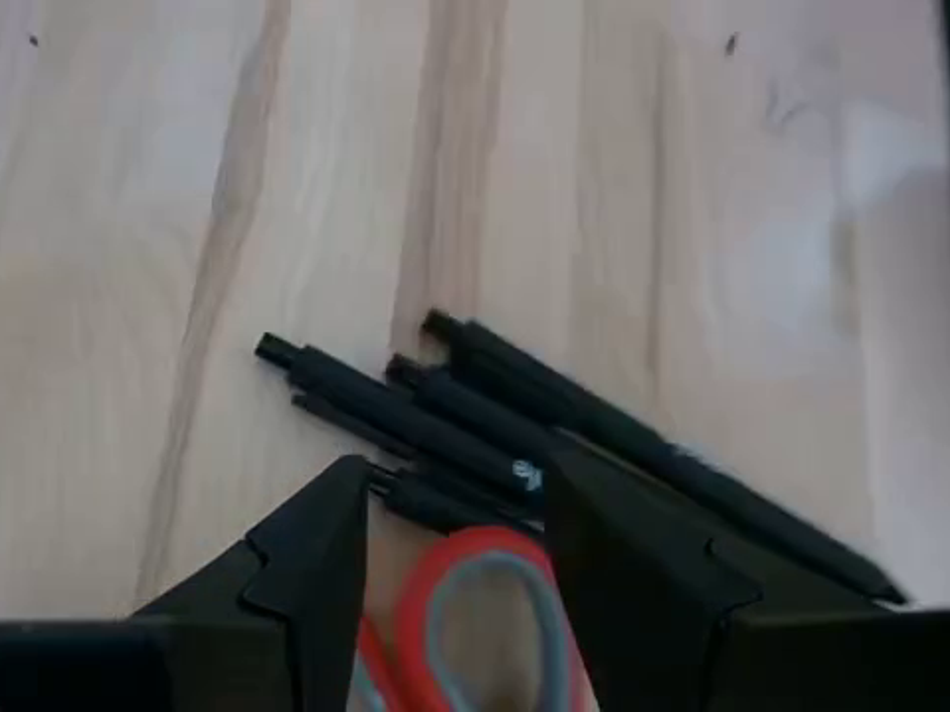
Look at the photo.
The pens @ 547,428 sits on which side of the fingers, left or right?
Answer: right
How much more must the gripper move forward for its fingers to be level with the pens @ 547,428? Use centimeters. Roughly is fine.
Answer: 4 centimeters
